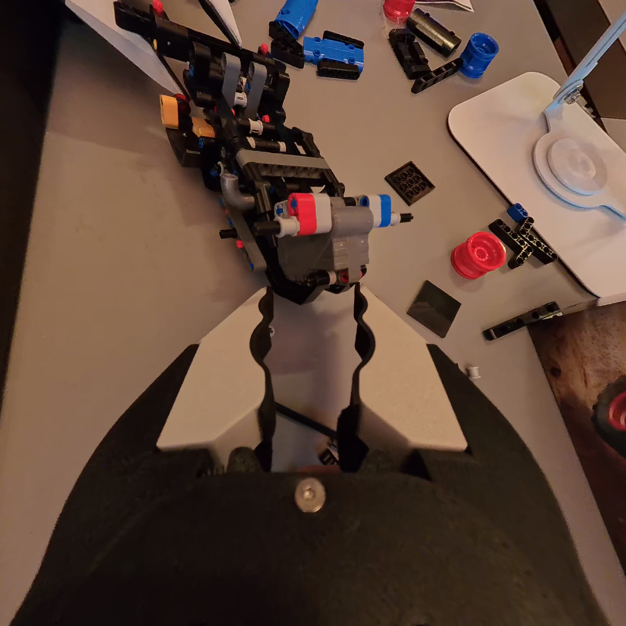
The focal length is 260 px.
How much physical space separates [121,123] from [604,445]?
39.8 cm

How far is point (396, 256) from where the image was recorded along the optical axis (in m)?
0.204

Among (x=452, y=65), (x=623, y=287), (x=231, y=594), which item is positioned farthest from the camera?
(x=452, y=65)

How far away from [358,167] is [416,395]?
0.206 m

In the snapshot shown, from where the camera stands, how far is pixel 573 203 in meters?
0.238

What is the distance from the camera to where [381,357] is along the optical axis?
0.086 metres

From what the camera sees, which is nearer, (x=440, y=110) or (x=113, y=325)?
(x=113, y=325)

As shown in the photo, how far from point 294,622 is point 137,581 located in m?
0.024

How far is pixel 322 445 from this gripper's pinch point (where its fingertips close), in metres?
0.097

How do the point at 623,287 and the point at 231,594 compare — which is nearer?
the point at 231,594

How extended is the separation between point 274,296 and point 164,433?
124 mm

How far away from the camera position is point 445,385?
0.252 ft

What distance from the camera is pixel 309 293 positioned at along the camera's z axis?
0.466 feet

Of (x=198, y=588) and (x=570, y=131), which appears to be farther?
(x=570, y=131)

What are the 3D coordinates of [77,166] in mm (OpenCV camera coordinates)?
(-162, -101, 180)

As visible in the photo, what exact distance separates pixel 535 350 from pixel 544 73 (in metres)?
0.322

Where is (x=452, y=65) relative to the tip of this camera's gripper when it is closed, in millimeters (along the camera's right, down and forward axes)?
(138, -231, 108)

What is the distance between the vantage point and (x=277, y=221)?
9.8 cm

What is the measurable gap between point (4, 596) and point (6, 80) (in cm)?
29.0

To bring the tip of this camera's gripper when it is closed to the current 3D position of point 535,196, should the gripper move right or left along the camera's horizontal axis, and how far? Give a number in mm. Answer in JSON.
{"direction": "right", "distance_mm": 202}

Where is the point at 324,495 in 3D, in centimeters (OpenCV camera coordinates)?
(0.2, 3.5, 5.1)

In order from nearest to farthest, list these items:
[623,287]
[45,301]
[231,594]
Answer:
[231,594] → [45,301] → [623,287]

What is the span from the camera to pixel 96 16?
143 millimetres

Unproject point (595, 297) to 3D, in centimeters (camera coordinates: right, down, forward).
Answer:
(24.0, -1.3, 22.3)

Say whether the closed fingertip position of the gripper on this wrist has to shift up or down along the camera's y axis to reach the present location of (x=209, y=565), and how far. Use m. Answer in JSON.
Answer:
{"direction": "down", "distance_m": 0.054}

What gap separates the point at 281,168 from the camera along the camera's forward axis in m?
0.133

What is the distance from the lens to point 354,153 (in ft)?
0.733
